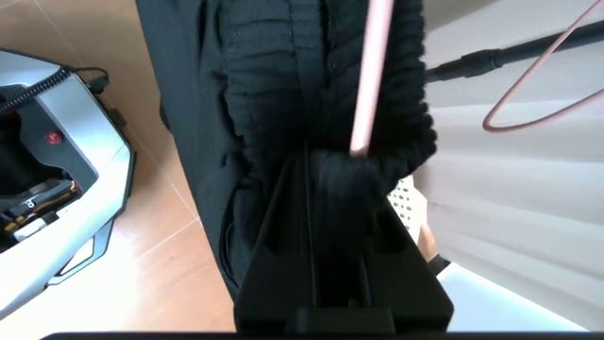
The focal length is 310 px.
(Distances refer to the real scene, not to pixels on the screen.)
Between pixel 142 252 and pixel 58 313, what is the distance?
0.31 metres

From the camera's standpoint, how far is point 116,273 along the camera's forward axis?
3.376 ft

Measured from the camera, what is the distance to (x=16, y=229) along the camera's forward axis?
76.6 cm

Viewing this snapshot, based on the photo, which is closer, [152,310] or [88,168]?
[88,168]

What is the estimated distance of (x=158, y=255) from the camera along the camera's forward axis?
1070 millimetres

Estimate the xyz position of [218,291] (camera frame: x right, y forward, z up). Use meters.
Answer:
(-0.312, 1.168, -0.467)

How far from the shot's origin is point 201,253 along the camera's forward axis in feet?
3.69

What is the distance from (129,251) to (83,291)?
0.19 metres

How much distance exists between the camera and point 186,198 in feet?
3.53

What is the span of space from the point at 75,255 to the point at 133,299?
0.33 meters

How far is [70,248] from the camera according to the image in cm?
77.6

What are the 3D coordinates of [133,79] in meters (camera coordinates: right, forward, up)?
(-0.528, 0.956, 0.290)

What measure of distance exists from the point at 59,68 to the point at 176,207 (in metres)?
0.54

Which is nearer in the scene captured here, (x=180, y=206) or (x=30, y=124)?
(x=30, y=124)

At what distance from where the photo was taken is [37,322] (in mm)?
959

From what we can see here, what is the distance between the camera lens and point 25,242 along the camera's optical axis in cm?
74.0

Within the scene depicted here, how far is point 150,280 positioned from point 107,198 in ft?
1.39

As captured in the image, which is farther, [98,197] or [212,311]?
[212,311]

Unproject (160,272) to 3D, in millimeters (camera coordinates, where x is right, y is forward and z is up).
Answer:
(-497, 1082, -366)

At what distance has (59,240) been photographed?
0.77 meters

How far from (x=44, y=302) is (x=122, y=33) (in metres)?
0.89
